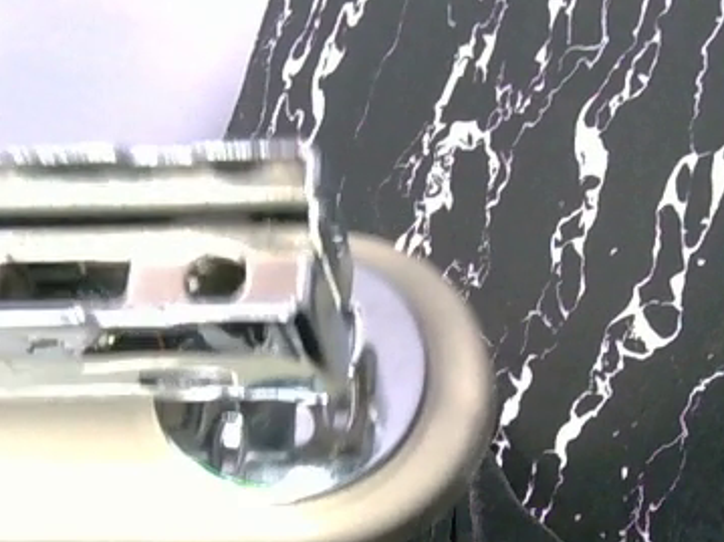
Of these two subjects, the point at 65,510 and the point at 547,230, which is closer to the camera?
the point at 65,510

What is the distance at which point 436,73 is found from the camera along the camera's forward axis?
409 mm

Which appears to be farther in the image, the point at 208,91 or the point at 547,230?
the point at 208,91

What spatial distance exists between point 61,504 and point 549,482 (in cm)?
25.6

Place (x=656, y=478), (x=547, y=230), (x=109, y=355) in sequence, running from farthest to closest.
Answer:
1. (x=547, y=230)
2. (x=656, y=478)
3. (x=109, y=355)

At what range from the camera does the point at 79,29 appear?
0.58 m

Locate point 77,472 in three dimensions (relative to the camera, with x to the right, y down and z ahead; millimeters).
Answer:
(-32, 23, 93)

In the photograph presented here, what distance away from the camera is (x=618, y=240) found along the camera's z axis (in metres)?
0.30

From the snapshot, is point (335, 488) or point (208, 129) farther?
point (208, 129)

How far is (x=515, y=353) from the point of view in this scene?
0.34 m

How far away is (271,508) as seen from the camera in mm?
91

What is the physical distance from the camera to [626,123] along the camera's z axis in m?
0.31

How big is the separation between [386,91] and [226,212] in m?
0.37

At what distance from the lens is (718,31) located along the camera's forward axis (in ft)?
0.91

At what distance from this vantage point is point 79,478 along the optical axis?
93 mm

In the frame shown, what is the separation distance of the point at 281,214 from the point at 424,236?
0.32m

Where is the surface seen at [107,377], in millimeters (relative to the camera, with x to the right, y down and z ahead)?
(-27, 12, 90)

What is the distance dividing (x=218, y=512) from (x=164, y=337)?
2.2 centimetres

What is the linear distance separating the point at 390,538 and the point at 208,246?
3.9 cm

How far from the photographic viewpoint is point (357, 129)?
0.46 meters

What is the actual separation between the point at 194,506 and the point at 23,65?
0.55 metres

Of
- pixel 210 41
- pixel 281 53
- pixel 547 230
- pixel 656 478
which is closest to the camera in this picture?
pixel 656 478

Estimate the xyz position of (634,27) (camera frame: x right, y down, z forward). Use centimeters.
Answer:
(10.7, -9.6, 31.0)
